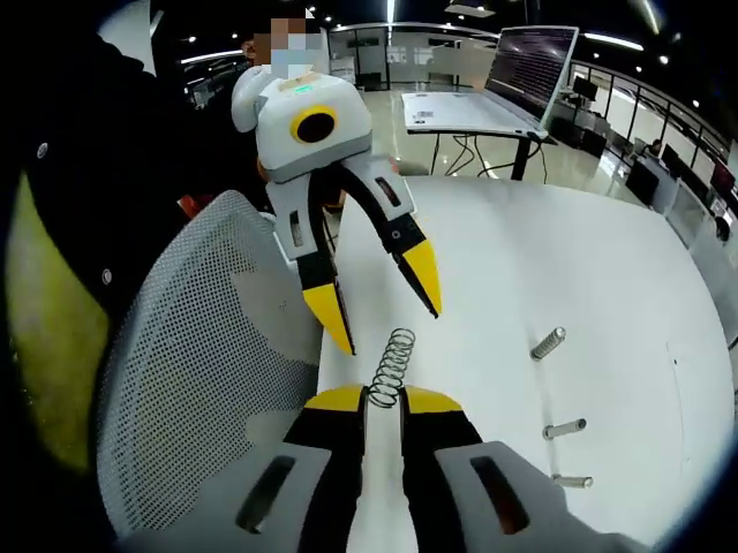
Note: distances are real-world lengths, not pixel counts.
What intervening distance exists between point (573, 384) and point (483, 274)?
18.9 cm

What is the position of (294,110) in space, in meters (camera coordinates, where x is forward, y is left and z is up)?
(0.100, 0.044, 0.090)

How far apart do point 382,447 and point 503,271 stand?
0.27 metres

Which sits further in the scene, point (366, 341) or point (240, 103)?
point (366, 341)

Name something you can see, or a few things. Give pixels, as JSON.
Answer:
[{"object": "spring", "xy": [394, 358]}]

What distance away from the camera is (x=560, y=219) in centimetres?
37.8

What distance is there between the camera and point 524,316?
0.26m

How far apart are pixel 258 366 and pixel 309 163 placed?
0.638ft

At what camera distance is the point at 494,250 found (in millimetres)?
334

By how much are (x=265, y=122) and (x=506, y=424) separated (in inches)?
12.12

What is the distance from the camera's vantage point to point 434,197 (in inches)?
16.83

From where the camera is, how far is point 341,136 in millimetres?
133

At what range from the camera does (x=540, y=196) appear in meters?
0.43

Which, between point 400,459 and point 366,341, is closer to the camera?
point 400,459

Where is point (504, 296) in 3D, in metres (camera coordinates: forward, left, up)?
(0.283, -0.160, -0.020)

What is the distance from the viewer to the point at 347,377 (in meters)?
0.24

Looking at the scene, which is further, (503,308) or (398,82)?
(398,82)

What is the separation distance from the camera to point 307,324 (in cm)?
28.1
